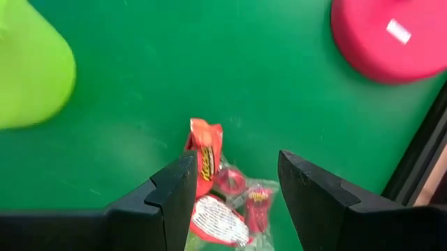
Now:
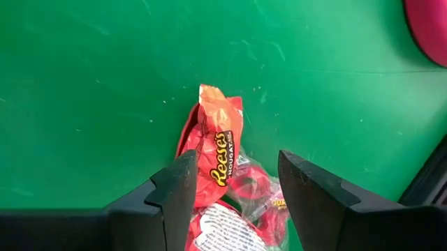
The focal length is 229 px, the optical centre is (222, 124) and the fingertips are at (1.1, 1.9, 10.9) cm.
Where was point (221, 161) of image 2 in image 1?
[204, 164]
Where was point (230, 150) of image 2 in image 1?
[211, 158]
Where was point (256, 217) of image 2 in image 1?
[237, 205]
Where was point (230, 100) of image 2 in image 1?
[213, 127]
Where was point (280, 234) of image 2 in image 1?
[261, 222]
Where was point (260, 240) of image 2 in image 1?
[242, 223]
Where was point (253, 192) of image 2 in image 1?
[231, 186]
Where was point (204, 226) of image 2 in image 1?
[198, 208]
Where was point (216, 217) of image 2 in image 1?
[207, 204]
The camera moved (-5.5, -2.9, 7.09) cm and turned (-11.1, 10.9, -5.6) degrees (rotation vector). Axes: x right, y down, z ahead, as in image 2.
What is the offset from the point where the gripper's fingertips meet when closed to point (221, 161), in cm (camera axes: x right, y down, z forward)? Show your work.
In image 1: (204, 164)
Lens distortion: small
Corrected for the turn = (204, 164) rotated by (11.1, -10.9, 5.6) degrees = (158, 116)
Disparity in x = 158 - 221 = -63 px
Pixels from centre = 158 - 222 = -64 px
Depth = (focal length * move right - pixels from centre * move ahead) / disparity = (229 * (-5.5) - (-64) * 7.09) / (-63) = (-1259.5 - (-453.76)) / (-63) = -805.74 / (-63) = 12.8 cm
Right of the camera = (x - centre x) * depth / focal length = (221 - 222) * 12.8 / 229 = -0.1 cm
Down from the camera = (y - centre y) * depth / focal length = (161 - 124) * 12.8 / 229 = 2.1 cm
Offset = (right, down, depth) - fingertips = (-0.1, 2.1, 12.8) - (1.1, 1.9, 10.9) = (-1.2, 0.2, 1.9) cm
Between the fingers? no
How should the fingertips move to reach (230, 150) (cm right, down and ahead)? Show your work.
In image 1: (211, 158)
Lens distortion: small
Corrected for the turn = (211, 158) rotated by (11.1, -10.9, 5.6) degrees = (165, 110)
Disparity in x = 165 - 230 = -65 px
Pixels from centre = 165 - 222 = -57 px
Depth = (focal length * move right - pixels from centre * move ahead) / disparity = (229 * (-5.5) - (-57) * 7.09) / (-65) = (-1259.5 - (-404.13)) / (-65) = -855.37 / (-65) = 13.2 cm
Right of the camera = (x - centre x) * depth / focal length = (230 - 222) * 13.2 / 229 = 0.5 cm
Down from the camera = (y - centre y) * depth / focal length = (150 - 124) * 13.2 / 229 = 1.5 cm
Offset = (right, down, depth) - fingertips = (0.5, 1.5, 13.2) - (1.1, 1.9, 10.9) = (-0.6, -0.4, 2.3) cm
Between the fingers? no
